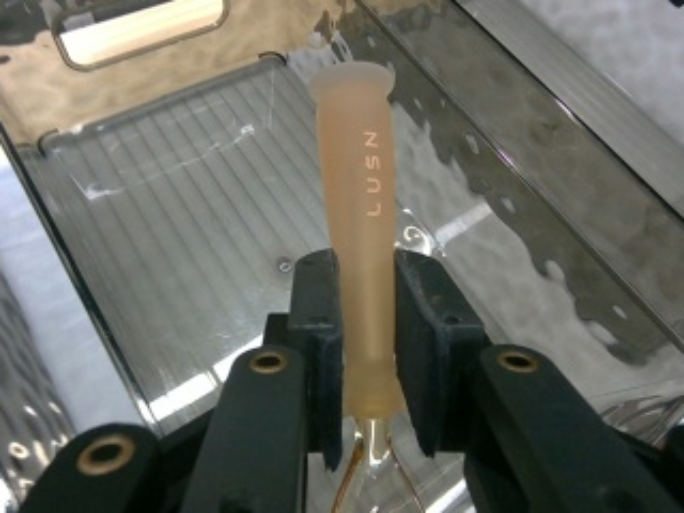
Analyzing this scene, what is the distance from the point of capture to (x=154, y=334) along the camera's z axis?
0.201 metres

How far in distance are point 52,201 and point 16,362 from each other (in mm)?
90

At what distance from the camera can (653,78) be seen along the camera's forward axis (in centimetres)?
30.4

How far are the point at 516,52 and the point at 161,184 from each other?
25.5 cm

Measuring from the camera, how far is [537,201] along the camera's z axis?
0.575ft

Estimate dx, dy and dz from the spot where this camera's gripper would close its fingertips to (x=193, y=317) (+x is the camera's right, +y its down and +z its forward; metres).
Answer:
(-0.073, 0.020, 0.093)

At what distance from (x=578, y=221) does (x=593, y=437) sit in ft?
0.600

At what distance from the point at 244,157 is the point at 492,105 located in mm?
128

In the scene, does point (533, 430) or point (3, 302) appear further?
point (3, 302)

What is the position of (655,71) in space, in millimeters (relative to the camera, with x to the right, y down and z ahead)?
(200, -118, 301)

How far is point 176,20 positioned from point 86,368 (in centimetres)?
17.8

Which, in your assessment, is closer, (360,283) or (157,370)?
(360,283)

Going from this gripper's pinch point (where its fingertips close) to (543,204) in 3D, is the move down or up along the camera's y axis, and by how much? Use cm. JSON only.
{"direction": "up", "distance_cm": 2.7}

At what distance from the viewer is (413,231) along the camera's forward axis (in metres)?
0.244

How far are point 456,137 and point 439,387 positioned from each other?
0.144 meters

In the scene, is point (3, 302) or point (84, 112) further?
point (84, 112)

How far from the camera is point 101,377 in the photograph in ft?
0.625

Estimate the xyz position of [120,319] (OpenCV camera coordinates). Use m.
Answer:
(-0.097, 0.028, 0.200)

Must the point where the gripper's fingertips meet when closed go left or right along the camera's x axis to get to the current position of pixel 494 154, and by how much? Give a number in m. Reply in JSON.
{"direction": "right", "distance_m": 0.053}

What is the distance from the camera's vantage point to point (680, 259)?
0.186 metres

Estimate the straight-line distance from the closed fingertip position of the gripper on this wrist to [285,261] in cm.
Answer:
11.8

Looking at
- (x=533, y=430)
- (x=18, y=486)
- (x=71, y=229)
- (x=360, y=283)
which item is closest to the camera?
(x=533, y=430)

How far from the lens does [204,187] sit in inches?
9.38

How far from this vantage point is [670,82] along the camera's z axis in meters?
0.298

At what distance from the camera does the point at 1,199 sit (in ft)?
0.708

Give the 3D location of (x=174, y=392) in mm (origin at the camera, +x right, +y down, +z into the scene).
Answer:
(-71, 57, 192)

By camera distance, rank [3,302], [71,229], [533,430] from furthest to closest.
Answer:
1. [71,229]
2. [3,302]
3. [533,430]
